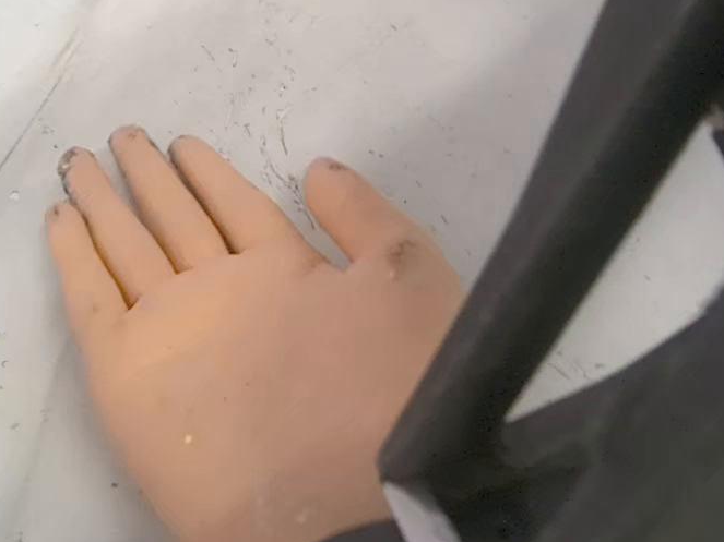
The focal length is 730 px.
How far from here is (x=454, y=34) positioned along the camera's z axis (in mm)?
311

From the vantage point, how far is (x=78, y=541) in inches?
6.55

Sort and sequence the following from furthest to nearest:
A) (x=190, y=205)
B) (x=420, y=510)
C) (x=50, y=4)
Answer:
(x=50, y=4)
(x=190, y=205)
(x=420, y=510)

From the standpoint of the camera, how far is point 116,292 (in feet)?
0.64

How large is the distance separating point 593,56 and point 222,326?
116 millimetres

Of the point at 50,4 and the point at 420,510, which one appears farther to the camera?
the point at 50,4

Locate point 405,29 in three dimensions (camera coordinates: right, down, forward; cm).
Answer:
(1.6, -9.6, 31.0)

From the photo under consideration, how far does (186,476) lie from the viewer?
154 millimetres

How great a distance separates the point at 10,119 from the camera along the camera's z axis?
254mm

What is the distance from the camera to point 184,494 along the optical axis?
0.15m

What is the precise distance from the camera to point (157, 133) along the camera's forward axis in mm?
256

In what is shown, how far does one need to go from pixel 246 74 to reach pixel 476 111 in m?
0.09

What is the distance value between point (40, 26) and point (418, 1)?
0.537ft

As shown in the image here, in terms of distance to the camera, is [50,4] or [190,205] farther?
[50,4]

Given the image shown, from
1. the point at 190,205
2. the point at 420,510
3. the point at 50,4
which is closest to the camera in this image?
the point at 420,510

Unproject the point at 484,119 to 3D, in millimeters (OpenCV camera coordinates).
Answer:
(43, -53, 276)

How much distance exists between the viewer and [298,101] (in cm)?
27.5

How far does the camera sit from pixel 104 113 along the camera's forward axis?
0.856 ft

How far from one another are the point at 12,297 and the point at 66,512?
2.66 inches

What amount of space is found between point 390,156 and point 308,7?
0.10m

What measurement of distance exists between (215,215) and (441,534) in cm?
14.2

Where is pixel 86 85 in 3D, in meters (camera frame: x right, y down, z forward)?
(-0.108, -0.068, 0.271)
